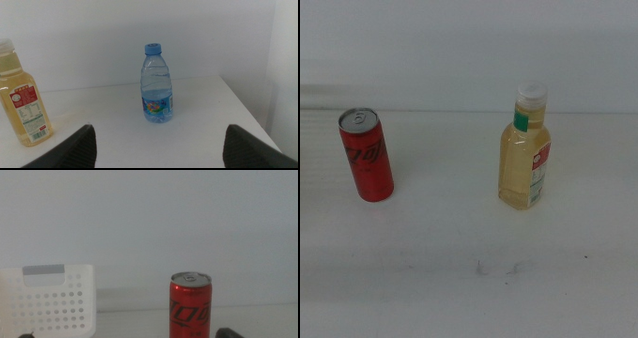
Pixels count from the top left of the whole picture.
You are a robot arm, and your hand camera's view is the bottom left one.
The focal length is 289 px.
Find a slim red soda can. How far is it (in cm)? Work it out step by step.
Location: (191, 324)
Endpoints: (169, 324), (209, 325)
Span in the image = sqrt((209 - 169)^2 + (325 - 324)^2) = 40 px
Actual span ≈ 5.5 cm
Distance from the camera = focal length * actual span / span in the image = 289 * 5.5 / 40 = 39.7 cm
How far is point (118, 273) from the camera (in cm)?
62.8
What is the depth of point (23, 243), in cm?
59.2
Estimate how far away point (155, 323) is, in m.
0.619
